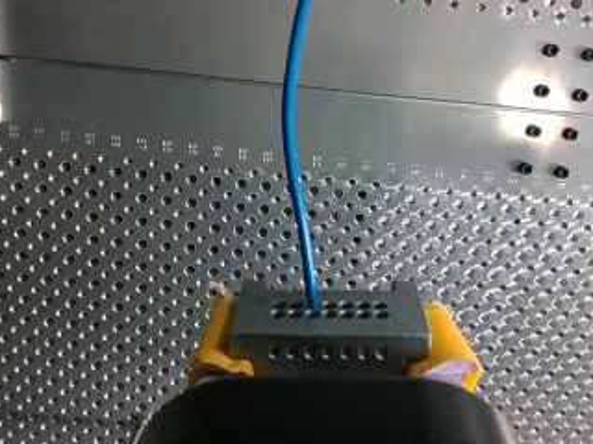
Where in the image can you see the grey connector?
(327, 324)

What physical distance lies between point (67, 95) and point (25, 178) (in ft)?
0.256

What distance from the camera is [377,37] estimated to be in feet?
1.380

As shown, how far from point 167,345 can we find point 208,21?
0.903 ft

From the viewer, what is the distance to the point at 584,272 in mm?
468

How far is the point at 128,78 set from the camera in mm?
437

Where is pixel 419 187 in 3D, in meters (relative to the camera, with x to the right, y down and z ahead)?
(0.101, -0.028, 0.452)

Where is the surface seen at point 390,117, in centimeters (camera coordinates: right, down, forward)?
(7.3, -8.2, 43.7)

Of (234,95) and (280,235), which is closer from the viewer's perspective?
(234,95)

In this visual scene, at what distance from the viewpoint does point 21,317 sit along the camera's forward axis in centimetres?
49.9

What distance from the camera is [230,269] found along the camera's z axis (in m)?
0.479

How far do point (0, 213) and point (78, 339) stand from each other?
12.5 centimetres

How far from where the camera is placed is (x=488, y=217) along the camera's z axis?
457 mm

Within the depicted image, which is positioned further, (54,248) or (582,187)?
(54,248)

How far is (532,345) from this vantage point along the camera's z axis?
1.605 feet

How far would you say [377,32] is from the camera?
42.0 cm

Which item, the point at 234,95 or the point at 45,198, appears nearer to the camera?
the point at 234,95

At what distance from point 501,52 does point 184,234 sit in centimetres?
28.9
